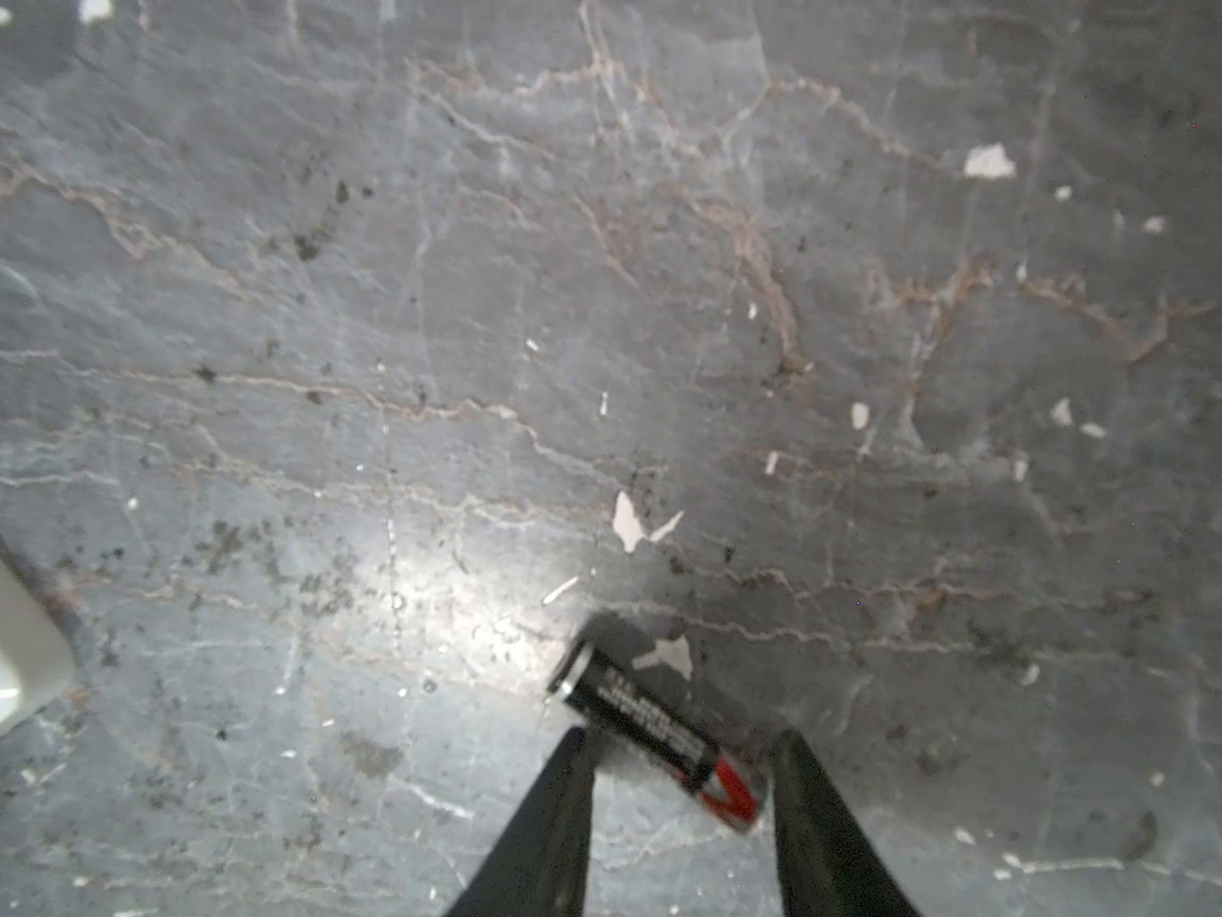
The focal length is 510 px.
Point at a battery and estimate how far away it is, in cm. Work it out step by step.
Position in the image: (594, 685)
Opposite edges: (563, 662), (759, 808)
Span in pixels = sqrt((759 - 563)^2 + (808 - 662)^2) = 244 px
Actual span ≈ 4.4 cm
Distance from the camera = focal length * actual span / span in pixels = 510 * 4.4 / 244 = 9.2 cm
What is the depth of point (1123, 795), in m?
0.094
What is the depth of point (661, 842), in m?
0.102
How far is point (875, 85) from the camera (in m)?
0.075
